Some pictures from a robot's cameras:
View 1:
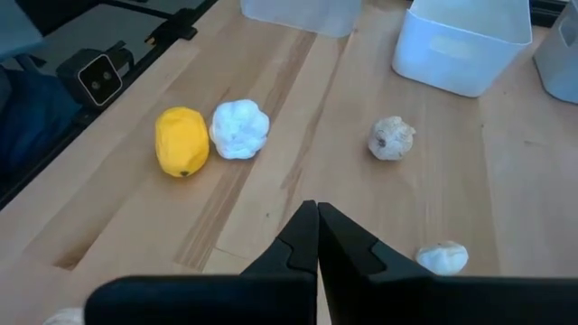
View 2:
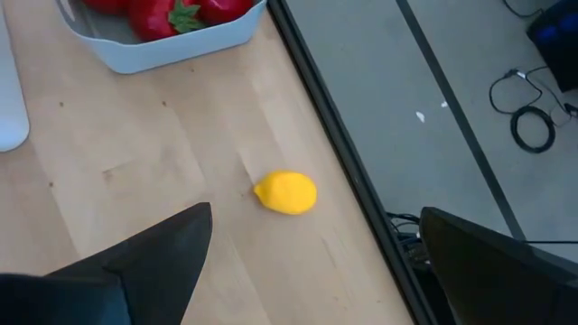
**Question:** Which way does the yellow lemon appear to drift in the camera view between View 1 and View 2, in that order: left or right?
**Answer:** right

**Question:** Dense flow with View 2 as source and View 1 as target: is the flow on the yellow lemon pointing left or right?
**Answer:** left

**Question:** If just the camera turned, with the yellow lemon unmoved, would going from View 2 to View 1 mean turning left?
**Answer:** no

